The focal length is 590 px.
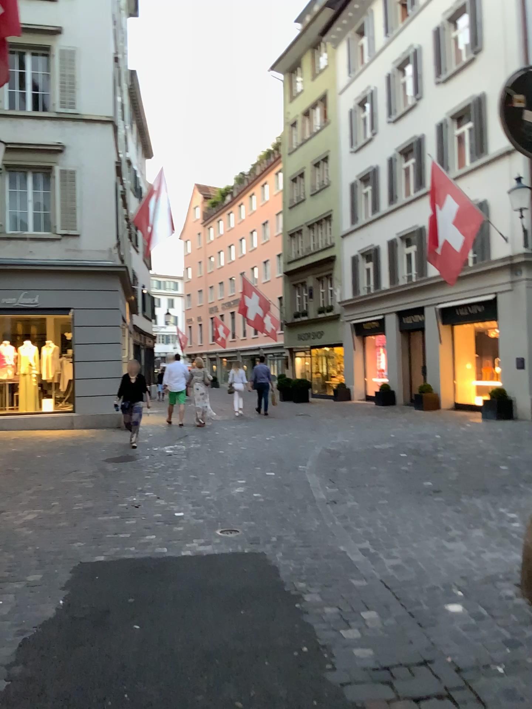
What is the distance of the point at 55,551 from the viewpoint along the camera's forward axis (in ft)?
13.9

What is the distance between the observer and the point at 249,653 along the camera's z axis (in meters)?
2.74

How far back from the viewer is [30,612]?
10.6 ft

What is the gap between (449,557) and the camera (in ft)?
12.9

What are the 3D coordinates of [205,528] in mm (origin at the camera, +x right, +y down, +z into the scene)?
(-488, 1489, 4809)

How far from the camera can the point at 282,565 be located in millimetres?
3961

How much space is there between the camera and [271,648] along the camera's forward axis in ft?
9.14

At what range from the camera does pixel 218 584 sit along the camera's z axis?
3.59m

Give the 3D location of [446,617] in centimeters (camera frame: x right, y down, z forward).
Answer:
(95, 142, 308)

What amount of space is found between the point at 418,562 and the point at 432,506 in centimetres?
114

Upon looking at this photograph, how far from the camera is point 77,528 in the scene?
4773mm

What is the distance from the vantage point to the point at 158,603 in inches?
130

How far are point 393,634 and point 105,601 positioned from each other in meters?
1.61

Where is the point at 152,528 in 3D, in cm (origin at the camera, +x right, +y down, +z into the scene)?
(-92, 149, 482)
